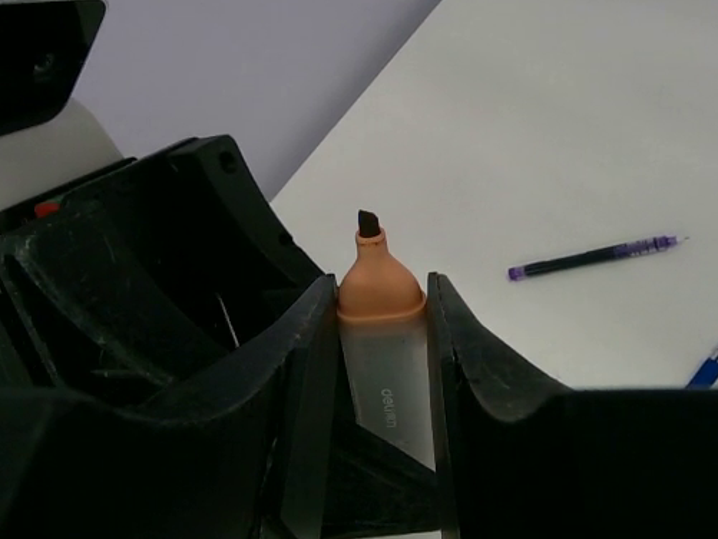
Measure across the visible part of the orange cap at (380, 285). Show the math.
Real span ≈ 2.1 cm
Endpoints: (378, 233), (382, 320)
Span in pixels = √((382 - 378)² + (320 - 233)²) = 87 px
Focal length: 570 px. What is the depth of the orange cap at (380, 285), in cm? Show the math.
Depth = focal length · real span / span in pixels = 570 · 2.1 / 87 = 13.8 cm
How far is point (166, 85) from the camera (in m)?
0.516
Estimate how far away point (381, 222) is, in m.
0.506
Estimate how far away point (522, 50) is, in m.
0.514
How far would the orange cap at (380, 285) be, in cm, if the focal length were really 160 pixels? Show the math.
Depth = focal length · real span / span in pixels = 160 · 2.1 / 87 = 3.9 cm
